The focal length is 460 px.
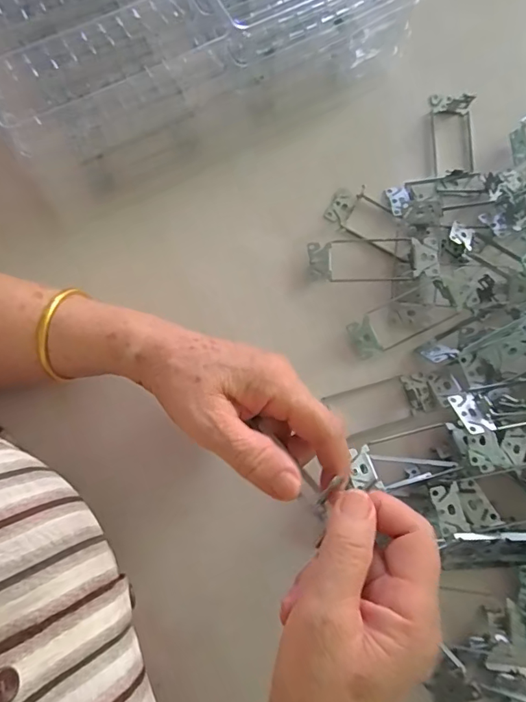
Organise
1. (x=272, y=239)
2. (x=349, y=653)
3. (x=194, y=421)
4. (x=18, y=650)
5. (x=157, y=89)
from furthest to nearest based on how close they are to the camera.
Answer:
(x=272, y=239), (x=157, y=89), (x=194, y=421), (x=349, y=653), (x=18, y=650)

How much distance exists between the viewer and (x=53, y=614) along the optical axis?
0.211m

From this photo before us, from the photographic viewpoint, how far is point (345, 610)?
22.4 cm

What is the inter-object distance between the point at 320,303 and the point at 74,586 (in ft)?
0.868

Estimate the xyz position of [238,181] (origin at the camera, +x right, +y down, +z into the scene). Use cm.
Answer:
(-2.2, -15.4, 40.9)

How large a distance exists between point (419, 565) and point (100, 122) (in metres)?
0.347

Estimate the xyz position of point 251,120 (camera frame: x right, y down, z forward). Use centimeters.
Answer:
(-1.0, -21.0, 40.8)

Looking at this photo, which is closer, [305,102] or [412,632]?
[412,632]

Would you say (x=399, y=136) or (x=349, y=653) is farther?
(x=399, y=136)

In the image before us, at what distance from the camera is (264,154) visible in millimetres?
411

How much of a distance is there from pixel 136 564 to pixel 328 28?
0.434 metres

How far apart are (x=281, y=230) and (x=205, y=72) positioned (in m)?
0.137

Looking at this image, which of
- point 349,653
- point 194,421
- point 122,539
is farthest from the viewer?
point 122,539

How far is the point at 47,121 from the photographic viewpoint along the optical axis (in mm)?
319

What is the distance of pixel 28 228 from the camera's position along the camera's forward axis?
39.8cm

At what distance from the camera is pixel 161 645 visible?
1.134 ft

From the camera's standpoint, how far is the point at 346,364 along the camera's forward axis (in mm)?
384

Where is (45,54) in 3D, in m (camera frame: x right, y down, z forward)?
(-0.156, -0.213, 0.321)

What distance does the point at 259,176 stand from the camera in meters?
0.410

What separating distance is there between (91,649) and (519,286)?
366 millimetres

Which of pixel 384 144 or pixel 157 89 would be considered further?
pixel 384 144

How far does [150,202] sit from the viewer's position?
40.4 centimetres

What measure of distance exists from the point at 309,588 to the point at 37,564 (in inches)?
4.89
